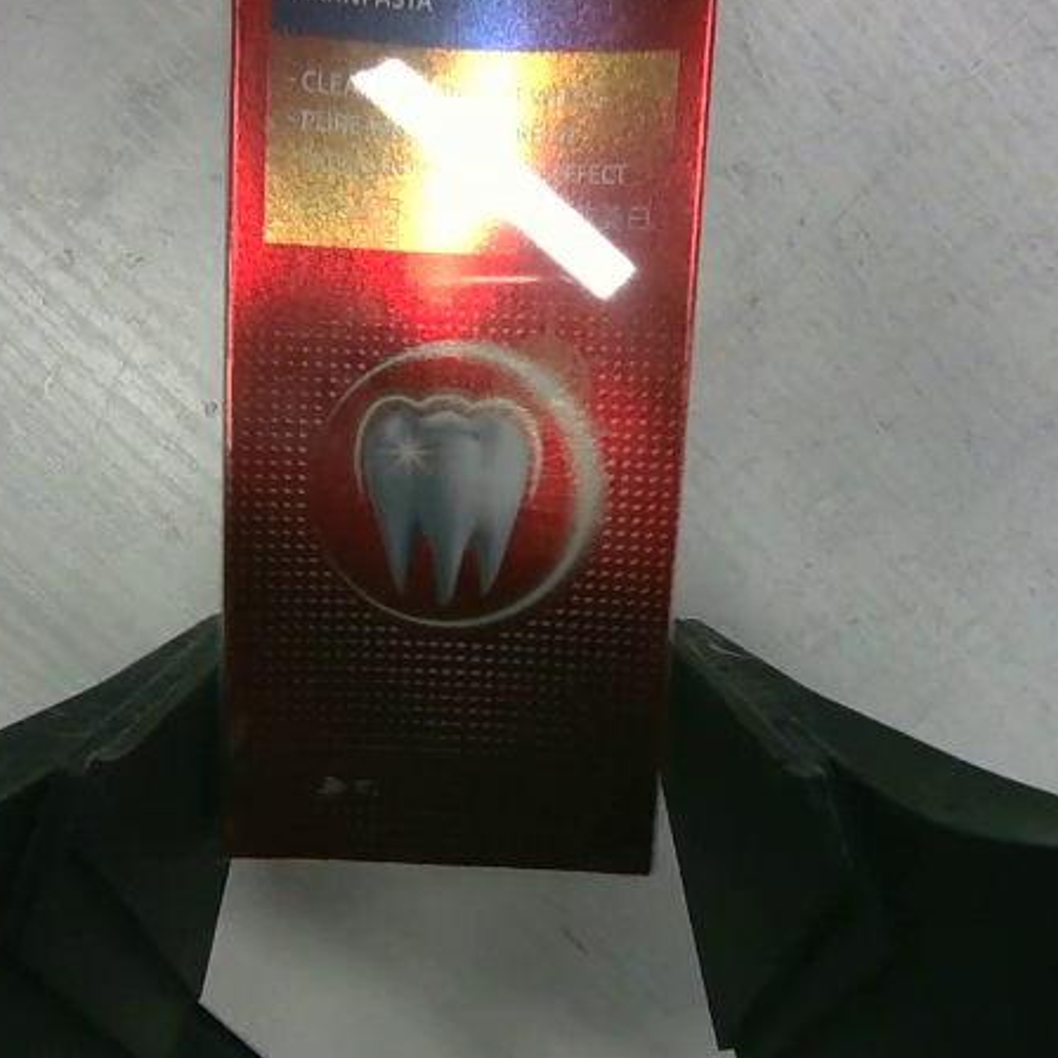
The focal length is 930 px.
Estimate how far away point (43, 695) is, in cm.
15.7
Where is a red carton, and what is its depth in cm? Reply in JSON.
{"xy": [468, 135], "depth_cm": 10.6}
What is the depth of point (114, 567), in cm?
15.4
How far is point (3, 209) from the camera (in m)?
0.146
